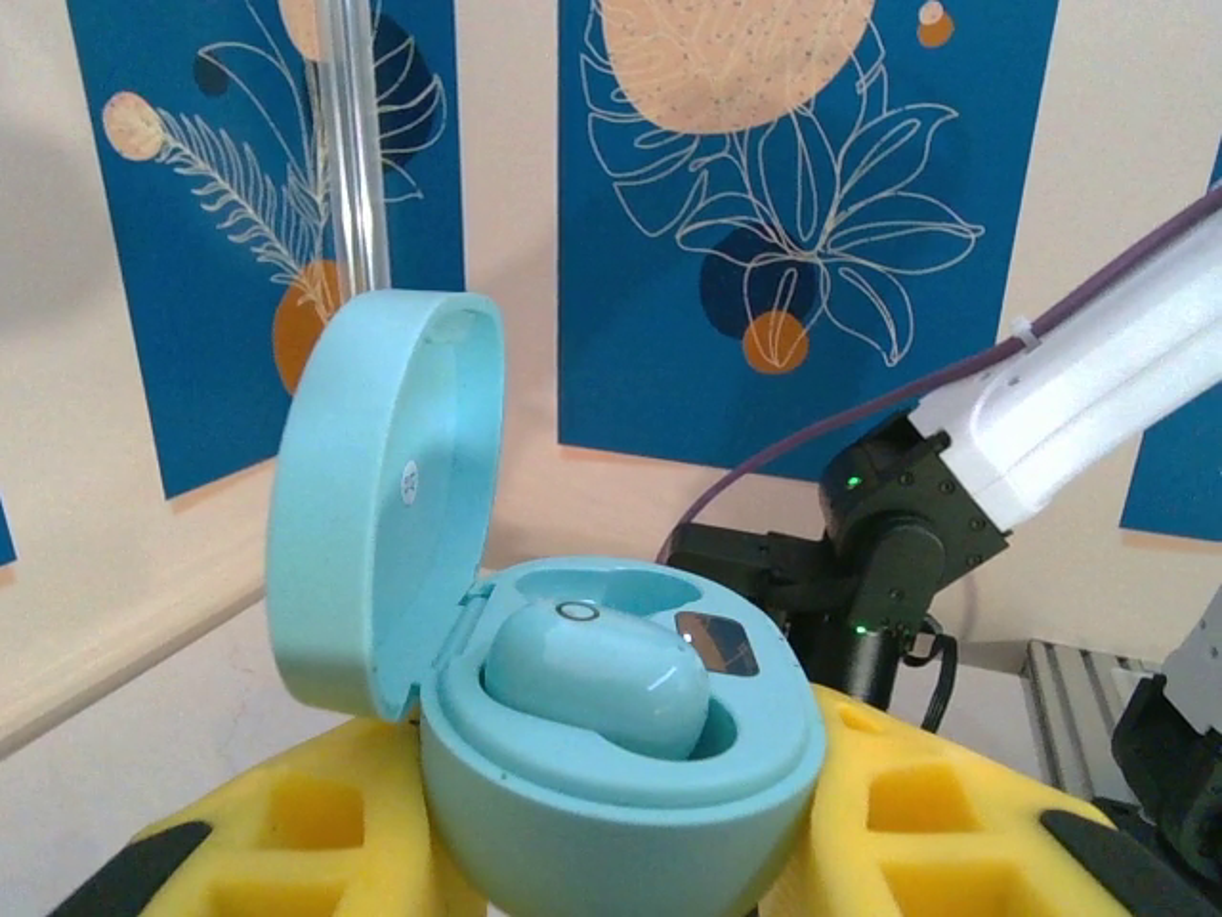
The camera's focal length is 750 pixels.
<question>Along whichever side is longest, how long is the seated cyan earbud?</question>
<answer>~0.020 meters.</answer>
<question>Give me the depth of the light blue charging case.</question>
<answer>~0.056 meters.</answer>
<question>Estimate depth: the seated cyan earbud.</question>
<answer>~0.065 meters.</answer>
<question>How far should the jaws open to grab the seated cyan earbud?</question>
<answer>~0.011 meters.</answer>
